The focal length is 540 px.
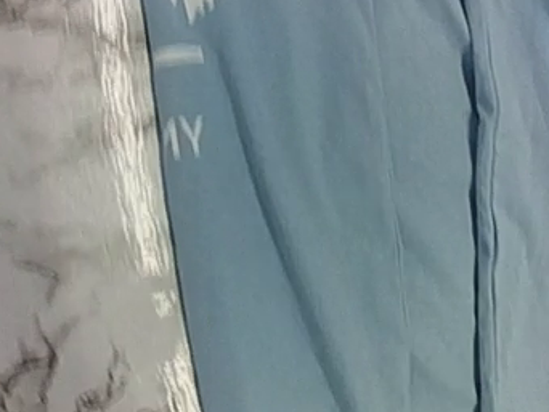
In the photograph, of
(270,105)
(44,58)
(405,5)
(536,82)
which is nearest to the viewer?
(44,58)

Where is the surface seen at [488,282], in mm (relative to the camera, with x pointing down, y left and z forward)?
(39, -104, 250)

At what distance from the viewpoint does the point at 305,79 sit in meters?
0.210

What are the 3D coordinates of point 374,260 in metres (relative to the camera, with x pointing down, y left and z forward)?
(0.023, -0.043, 0.228)

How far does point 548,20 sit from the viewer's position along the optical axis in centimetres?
25.5

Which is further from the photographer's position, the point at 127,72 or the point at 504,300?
the point at 504,300

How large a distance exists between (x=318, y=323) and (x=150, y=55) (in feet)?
0.409

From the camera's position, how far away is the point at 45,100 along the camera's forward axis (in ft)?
0.597

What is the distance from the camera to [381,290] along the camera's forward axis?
0.753ft

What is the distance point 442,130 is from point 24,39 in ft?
0.594

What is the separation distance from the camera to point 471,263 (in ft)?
0.814

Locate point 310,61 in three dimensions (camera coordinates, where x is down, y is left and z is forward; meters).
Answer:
(-0.057, -0.014, 0.210)

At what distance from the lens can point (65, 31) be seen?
0.184 metres

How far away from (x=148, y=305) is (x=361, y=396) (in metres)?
0.101

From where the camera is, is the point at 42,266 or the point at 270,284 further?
the point at 270,284

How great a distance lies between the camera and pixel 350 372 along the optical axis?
8.81 inches

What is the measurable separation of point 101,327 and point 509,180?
19.8 cm

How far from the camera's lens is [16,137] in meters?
0.178

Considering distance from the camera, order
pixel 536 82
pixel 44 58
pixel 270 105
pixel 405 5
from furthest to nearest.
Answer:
1. pixel 536 82
2. pixel 405 5
3. pixel 270 105
4. pixel 44 58

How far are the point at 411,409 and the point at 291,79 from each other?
158 mm

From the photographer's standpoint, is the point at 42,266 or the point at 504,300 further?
the point at 504,300

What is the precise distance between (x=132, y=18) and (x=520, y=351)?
0.246m

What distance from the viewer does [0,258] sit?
0.578 ft
